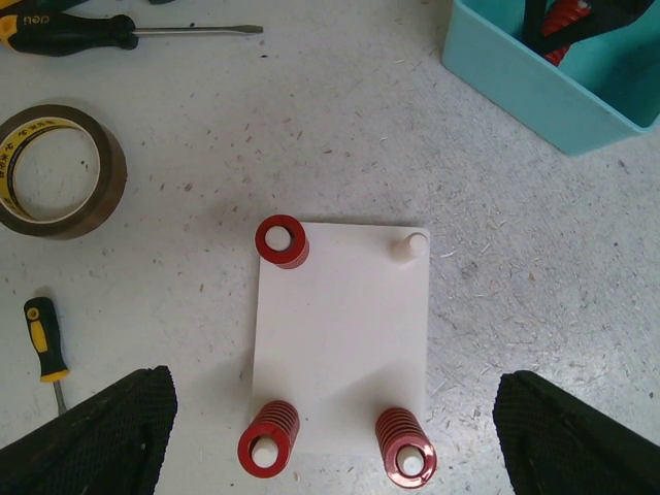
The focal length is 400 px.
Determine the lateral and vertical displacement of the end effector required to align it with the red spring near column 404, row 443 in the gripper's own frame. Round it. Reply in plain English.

It's 4 centimeters to the right and 12 centimeters down.

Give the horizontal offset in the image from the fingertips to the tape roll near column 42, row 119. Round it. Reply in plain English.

That's 22 centimeters to the left.

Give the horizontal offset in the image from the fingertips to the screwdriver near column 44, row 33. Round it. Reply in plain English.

That's 22 centimeters to the left.

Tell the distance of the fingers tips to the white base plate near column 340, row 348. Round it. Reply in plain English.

The gap is 19 centimeters.

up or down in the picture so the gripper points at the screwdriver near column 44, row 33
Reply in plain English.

Up, in the image.

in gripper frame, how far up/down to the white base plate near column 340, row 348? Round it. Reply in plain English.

The gripper should go 11 centimeters down.

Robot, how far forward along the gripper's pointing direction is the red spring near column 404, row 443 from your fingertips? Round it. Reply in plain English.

I'd say 8 centimeters.

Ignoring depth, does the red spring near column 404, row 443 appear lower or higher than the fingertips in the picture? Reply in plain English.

The red spring near column 404, row 443 is lower in the picture.

